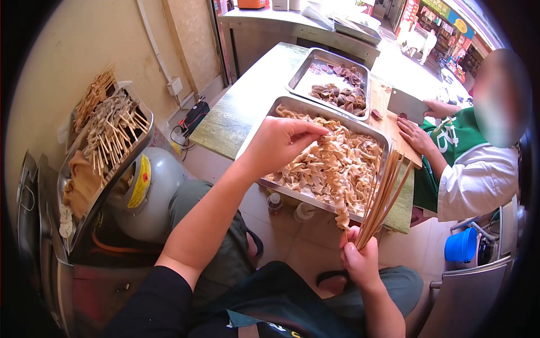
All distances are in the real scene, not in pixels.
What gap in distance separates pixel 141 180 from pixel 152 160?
0.340 ft

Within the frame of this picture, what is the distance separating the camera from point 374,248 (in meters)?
0.24

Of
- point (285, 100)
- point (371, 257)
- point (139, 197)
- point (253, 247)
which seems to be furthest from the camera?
point (253, 247)

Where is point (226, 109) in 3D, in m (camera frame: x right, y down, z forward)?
(-0.119, -0.163, 0.474)

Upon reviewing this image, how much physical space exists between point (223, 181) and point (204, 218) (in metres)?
0.07

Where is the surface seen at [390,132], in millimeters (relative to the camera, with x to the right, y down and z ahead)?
(386, -107, 432)

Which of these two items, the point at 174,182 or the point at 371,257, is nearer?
the point at 371,257

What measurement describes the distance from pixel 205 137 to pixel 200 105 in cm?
69.9

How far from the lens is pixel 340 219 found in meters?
0.28

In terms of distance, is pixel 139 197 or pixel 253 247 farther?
pixel 253 247

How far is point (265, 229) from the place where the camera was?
2.740ft

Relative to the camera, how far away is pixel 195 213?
0.27 m

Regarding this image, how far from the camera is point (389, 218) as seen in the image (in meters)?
0.34

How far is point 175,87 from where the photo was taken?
829 millimetres

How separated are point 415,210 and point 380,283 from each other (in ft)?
1.82

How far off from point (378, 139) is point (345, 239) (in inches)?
11.51

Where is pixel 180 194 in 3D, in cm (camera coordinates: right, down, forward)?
(-20.4, 6.6, 36.5)

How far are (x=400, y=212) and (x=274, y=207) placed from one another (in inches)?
19.93

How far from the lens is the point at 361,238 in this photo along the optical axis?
24.4 cm

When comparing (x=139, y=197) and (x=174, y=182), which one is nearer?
(x=139, y=197)

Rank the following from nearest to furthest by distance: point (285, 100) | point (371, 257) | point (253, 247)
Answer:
point (371, 257)
point (285, 100)
point (253, 247)

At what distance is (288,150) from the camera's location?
0.26 meters

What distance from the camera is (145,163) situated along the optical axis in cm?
36.6
